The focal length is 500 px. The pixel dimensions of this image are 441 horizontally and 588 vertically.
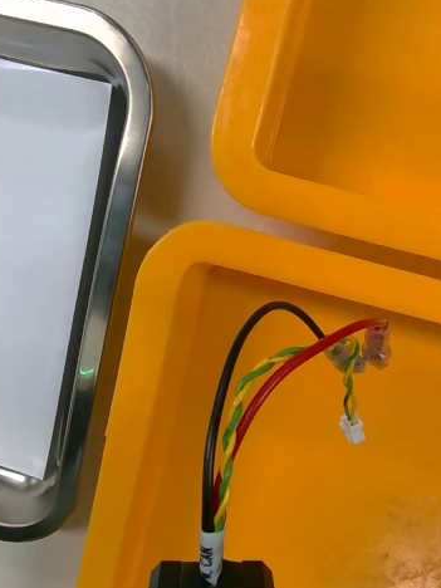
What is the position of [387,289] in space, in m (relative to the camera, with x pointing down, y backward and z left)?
(-0.001, -0.178, -0.059)

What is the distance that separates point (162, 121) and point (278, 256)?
0.105m

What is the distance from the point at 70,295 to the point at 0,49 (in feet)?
0.389

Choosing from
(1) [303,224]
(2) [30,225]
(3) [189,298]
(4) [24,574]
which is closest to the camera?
(1) [303,224]

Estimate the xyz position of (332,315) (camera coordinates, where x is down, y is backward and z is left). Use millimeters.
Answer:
(11, -246, -55)

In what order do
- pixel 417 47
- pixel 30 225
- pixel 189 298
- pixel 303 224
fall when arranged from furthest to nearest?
pixel 30 225, pixel 417 47, pixel 189 298, pixel 303 224

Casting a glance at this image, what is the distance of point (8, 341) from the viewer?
10.32 inches

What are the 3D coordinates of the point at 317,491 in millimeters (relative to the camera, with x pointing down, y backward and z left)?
(106, -259, -52)

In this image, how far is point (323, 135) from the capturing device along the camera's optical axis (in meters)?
0.235

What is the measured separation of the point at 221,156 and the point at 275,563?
0.725 feet

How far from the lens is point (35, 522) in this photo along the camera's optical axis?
0.804 feet

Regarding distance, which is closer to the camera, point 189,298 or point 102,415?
point 189,298

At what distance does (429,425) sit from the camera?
249mm

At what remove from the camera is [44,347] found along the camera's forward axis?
26.1 centimetres

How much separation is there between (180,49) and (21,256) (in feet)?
0.415

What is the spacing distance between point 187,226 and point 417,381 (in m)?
0.145

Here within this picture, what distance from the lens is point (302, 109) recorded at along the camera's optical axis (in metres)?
0.234

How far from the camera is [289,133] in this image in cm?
23.6

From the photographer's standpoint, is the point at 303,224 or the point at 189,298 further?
the point at 189,298

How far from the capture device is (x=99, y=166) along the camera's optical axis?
0.243 m

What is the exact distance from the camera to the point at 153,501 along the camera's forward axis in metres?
0.269

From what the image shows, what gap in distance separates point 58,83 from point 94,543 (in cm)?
21.1

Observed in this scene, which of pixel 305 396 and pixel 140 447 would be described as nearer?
pixel 140 447
